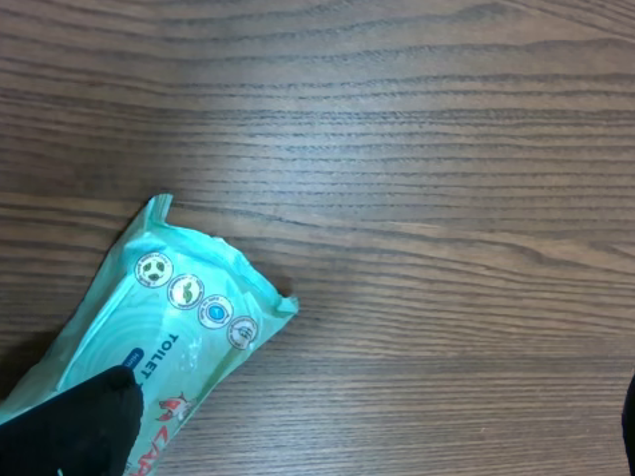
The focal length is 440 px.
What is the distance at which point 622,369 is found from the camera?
0.889 ft

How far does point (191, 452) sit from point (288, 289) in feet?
0.299

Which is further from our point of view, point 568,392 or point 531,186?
point 568,392

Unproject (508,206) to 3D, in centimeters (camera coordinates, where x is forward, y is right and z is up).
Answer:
(23.5, 10.7, 1.8)

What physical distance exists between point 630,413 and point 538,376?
19.2 cm

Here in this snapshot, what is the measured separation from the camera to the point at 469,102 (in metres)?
0.221

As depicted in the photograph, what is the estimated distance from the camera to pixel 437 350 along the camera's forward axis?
23.7cm

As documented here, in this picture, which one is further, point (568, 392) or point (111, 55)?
point (568, 392)

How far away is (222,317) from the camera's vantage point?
0.186 m

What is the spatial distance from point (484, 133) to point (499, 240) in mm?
60

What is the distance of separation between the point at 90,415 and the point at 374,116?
0.173m

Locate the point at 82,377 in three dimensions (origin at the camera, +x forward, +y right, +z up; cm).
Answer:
(17.2, -8.9, -5.3)

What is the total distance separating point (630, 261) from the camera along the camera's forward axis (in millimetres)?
260

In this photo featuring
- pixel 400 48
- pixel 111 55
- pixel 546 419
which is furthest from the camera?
pixel 546 419

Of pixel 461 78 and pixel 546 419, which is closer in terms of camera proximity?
pixel 461 78

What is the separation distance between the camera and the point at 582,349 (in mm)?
261

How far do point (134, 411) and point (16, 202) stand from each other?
13.0 cm

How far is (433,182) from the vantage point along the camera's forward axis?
222 mm

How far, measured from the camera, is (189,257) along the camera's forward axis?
0.181 metres

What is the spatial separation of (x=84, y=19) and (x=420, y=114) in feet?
0.495

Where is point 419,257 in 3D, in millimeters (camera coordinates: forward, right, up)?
(226, 54, -10)

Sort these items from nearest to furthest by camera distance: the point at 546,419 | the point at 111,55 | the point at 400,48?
the point at 111,55 → the point at 400,48 → the point at 546,419

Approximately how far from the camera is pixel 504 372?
0.249m
